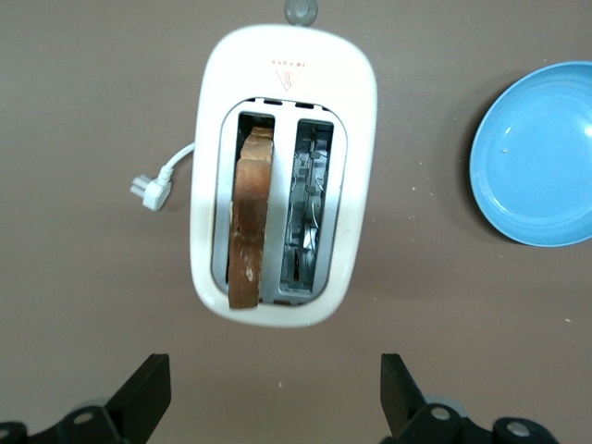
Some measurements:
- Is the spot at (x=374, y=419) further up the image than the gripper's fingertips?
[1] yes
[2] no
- 2
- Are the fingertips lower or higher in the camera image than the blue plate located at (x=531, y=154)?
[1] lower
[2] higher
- 1
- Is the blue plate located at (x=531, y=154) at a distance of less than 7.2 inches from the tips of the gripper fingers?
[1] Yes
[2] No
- 2
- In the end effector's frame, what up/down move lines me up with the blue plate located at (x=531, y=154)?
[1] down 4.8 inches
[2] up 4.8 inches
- 2
